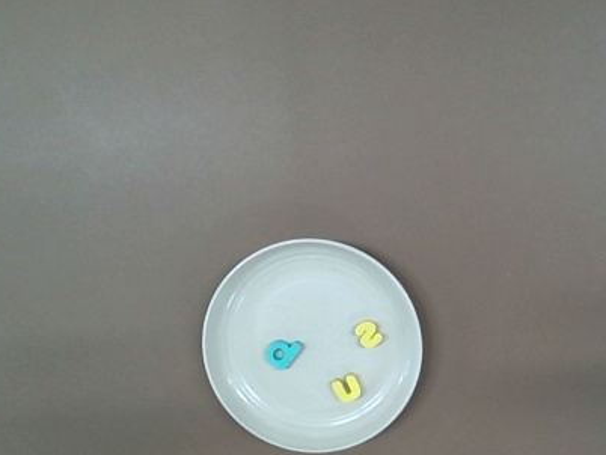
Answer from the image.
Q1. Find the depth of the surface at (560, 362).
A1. 500mm.

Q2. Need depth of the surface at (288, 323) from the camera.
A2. 538mm.

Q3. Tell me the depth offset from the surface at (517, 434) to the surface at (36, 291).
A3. 78mm.

